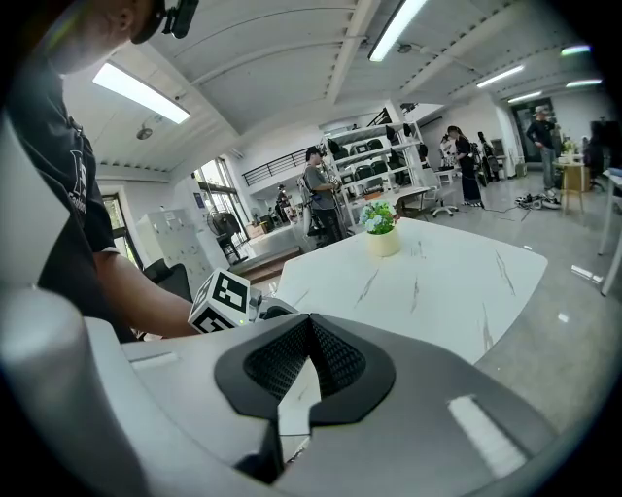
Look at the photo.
Does the camera see pixel column 429, row 277 from a shorter distance than pixel column 230, row 318?
No
Does the camera see pixel column 312, row 226 from a shorter distance than pixel column 373, row 278?
No
What's the camera's distance to pixel column 311, row 228? Reply in plain English.
From the viewpoint of this photo, pixel column 311, row 228 is 2.77 metres away.
how far pixel column 373, row 278 from pixel column 259, row 124
Reply in plain English.
From pixel column 373, row 278 to pixel column 259, row 124 it is 3.21 metres.
what is distance of pixel column 259, row 124 to the camera
Reply in plain English.
Measured from the camera, pixel column 259, row 124 is 2.25 metres away.
How far does pixel column 263, row 115 lie from the point of view of this shot? Reply in plain English.
The photo places pixel column 263, row 115 at a depth of 2.14 metres.
What's the straight distance from pixel column 429, row 277 over to pixel column 312, row 226? Reply in plain English.
As the crow flies, pixel column 429, row 277 to pixel column 312, row 226 is 2.51 metres.
